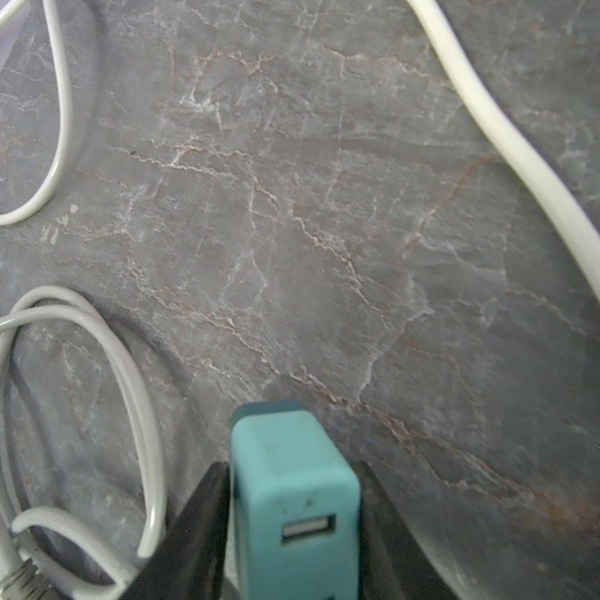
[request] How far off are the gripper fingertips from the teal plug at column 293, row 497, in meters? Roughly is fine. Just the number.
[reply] 0.03
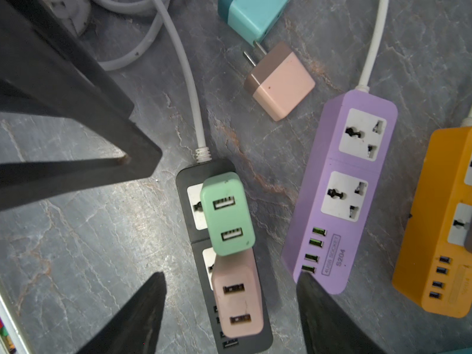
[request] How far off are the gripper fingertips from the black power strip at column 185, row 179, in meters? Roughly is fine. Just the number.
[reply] 0.08
